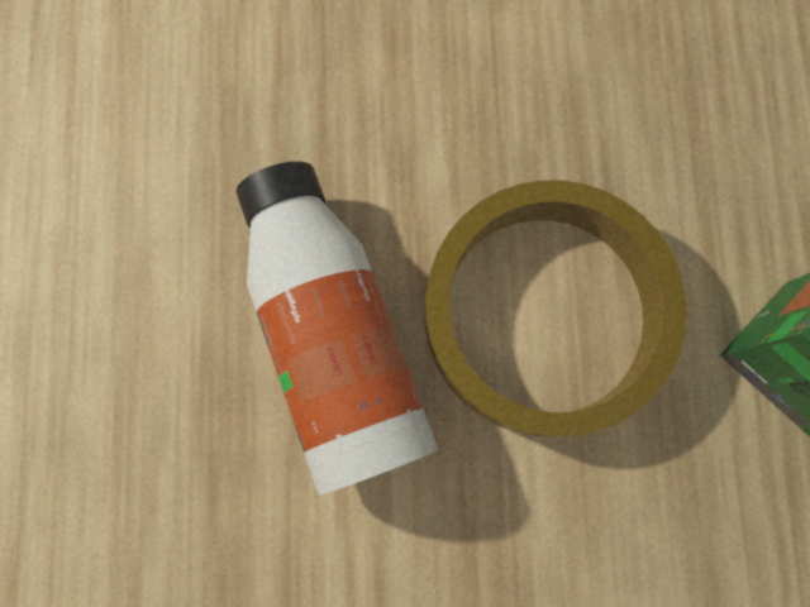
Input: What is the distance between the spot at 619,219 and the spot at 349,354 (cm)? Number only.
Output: 11.0
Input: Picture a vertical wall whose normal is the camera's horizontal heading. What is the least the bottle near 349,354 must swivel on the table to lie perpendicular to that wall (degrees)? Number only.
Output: 20
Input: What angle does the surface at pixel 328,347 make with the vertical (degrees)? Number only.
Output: 88
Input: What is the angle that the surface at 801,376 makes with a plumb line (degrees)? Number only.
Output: 0
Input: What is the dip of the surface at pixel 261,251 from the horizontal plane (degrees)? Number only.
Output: 44
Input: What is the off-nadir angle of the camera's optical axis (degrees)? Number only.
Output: 10
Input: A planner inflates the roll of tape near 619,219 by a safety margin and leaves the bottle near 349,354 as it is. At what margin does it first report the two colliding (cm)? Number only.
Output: 1.1
